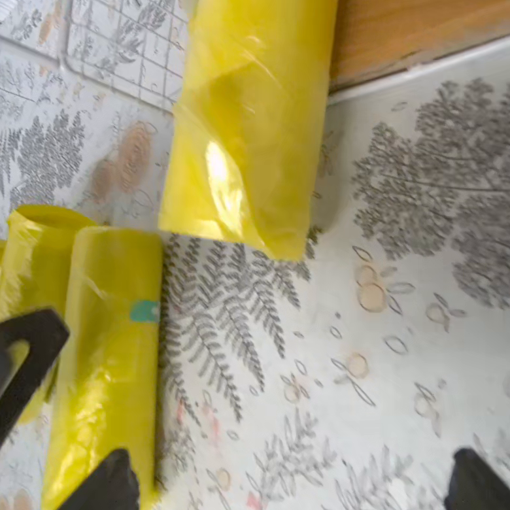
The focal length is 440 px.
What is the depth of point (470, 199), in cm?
14.3
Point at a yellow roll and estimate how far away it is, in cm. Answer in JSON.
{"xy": [251, 106], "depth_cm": 14.3}
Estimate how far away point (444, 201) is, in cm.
14.9
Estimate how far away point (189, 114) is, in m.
0.147
